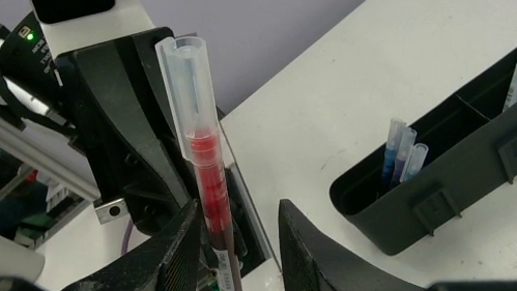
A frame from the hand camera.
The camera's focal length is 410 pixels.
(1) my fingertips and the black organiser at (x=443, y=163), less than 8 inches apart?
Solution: nope
